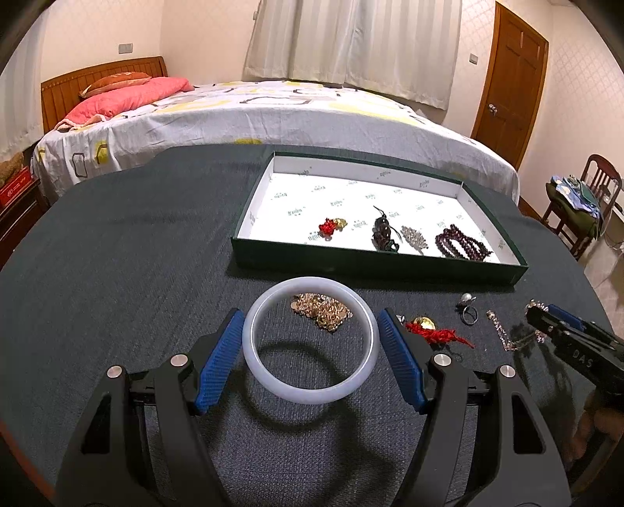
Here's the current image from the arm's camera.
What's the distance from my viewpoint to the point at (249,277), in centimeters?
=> 20.2 cm
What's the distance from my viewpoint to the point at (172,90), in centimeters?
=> 103.4 cm
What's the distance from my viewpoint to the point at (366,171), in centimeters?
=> 35.2 cm
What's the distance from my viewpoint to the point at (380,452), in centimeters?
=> 10.6 cm
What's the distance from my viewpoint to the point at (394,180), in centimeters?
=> 35.9 cm
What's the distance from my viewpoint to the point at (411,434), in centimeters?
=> 11.4 cm
